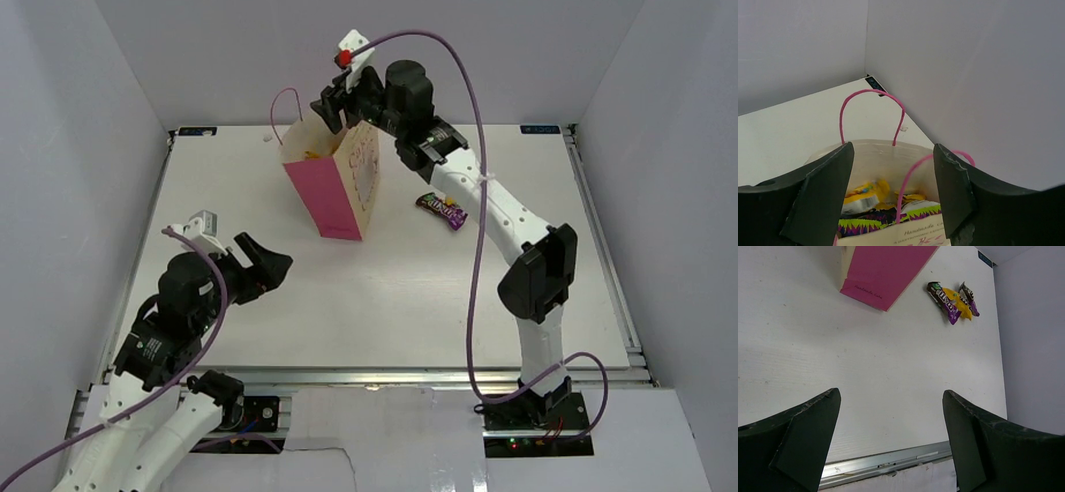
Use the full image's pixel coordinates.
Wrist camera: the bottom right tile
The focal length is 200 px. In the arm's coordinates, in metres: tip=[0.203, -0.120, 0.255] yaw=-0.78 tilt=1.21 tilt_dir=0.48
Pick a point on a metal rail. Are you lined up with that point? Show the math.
Metal rail: at (886, 463)
Going straight down, the gripper lands at: (803, 404)
Error right in the picture ≈ 0.175 m
Error up in the picture ≈ -0.116 m
Picture right, in the arm's axes = (cos(yaw), sin(yaw)) = (cos(-0.78), sin(-0.78)) = (0.711, -0.703)
Picture up, in the arm's axes = (-sin(yaw), cos(yaw)) = (0.703, 0.711)
Move = error right · picture right + error up · picture up = 0.175 · (0.711, -0.703) + (-0.116) · (0.703, 0.711) = (0.043, -0.206) m
New position = tip + move = (0.203, -0.120) + (0.043, -0.206) = (0.246, -0.326) m
Distance to move = √(0.043² + (-0.206)²) = 0.210 m
Lined up (within 0.02 m)? 0.210 ≥ 0.02, so no
